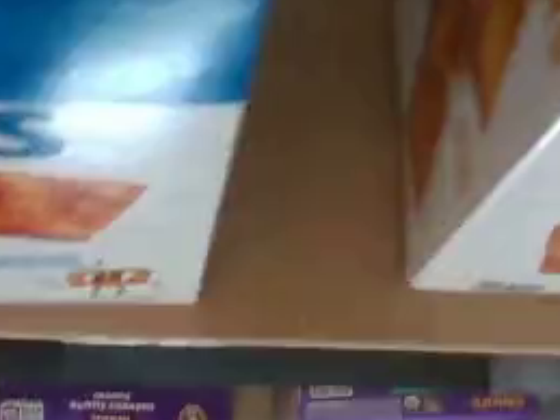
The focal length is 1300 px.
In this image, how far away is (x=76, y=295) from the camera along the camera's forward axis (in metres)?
0.288

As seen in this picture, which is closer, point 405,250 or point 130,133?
point 130,133

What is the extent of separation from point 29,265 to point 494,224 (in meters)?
0.091

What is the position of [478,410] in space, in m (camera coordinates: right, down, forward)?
(0.116, 0.117, 0.762)

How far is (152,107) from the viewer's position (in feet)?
0.578

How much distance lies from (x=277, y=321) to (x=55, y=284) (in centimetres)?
5.6

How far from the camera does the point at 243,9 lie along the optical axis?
0.147m

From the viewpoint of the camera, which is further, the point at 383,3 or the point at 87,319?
the point at 383,3

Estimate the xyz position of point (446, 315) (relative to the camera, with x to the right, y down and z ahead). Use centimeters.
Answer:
(3.9, 2.5, 30.9)

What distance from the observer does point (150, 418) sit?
74.0cm

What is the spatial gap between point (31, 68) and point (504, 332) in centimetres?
17.5

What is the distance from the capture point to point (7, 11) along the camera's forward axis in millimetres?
148

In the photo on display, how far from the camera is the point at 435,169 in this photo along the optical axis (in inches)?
10.87

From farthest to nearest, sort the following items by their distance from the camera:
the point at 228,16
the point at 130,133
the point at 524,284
1. the point at 524,284
2. the point at 130,133
3. the point at 228,16

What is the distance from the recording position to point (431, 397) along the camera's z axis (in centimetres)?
76.2

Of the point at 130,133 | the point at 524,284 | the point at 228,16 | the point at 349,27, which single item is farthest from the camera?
the point at 349,27

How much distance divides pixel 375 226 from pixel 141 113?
143mm

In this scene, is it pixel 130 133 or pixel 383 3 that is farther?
pixel 383 3

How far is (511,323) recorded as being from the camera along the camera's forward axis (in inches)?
12.19

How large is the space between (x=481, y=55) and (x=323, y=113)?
8.2 centimetres

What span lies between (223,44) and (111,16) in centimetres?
1.5

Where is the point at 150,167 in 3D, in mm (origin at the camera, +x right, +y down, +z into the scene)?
(-20, -7, 201)

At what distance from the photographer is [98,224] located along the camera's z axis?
23.0 cm
